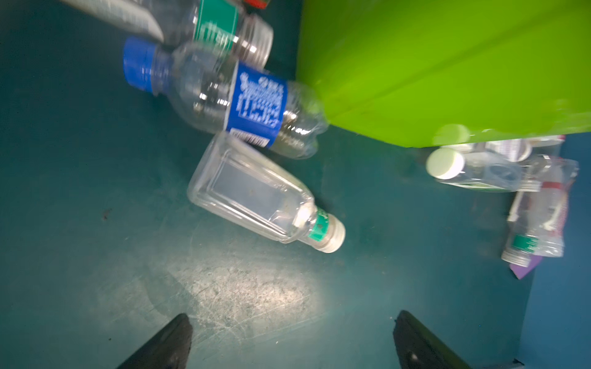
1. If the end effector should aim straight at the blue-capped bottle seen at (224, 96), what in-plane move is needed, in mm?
left: 46, then up: 84
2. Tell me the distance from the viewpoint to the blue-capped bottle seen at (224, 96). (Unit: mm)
150
